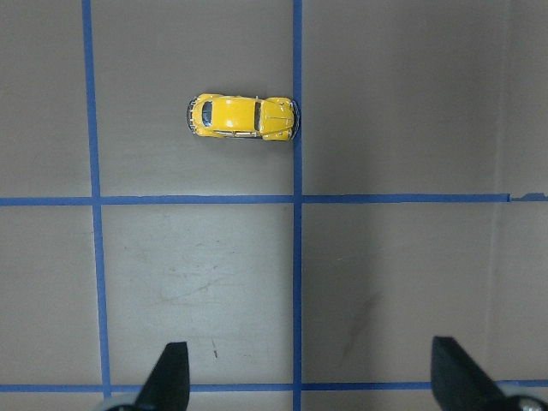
Q: How far to go forward till I'm level with the car?
A: 11 in
Q: How far do I need to slide sideways to line up with the car?
A: 3 in to the left
